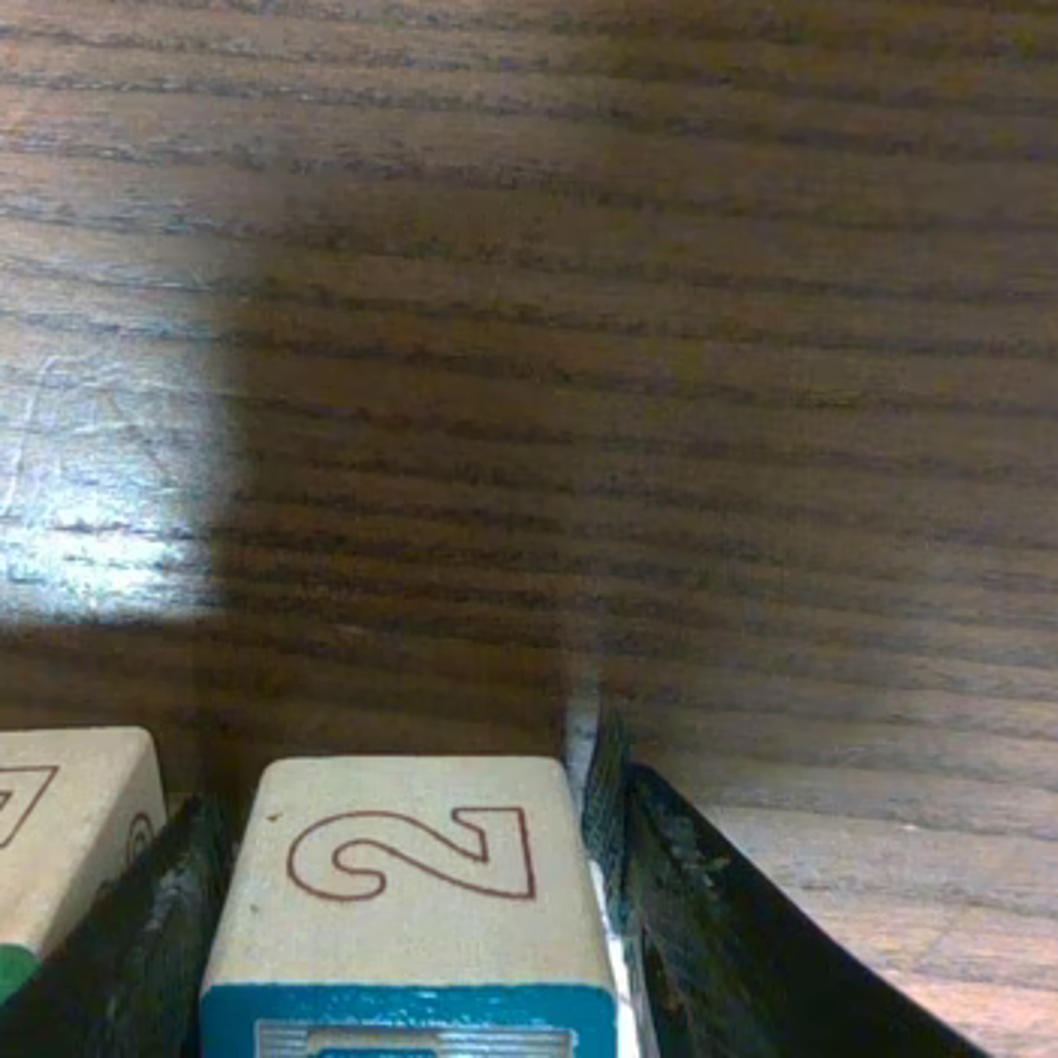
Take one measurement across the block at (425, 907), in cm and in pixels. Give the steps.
True size ≈ 2.9 cm
Edge pixels: (224, 907), (595, 907)
Apparent size = 595 - 224 = 371 px
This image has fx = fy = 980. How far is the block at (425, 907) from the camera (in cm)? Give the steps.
Depth = focal length · true size / apparent size = 980 · 2.9 / 371 = 7.7 cm
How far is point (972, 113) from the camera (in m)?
0.078
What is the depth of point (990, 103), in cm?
7.8
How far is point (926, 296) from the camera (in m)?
0.082
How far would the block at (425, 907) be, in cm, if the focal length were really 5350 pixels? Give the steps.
Depth = focal length · true size / apparent size = 5350 · 2.9 / 371 = 41.8 cm
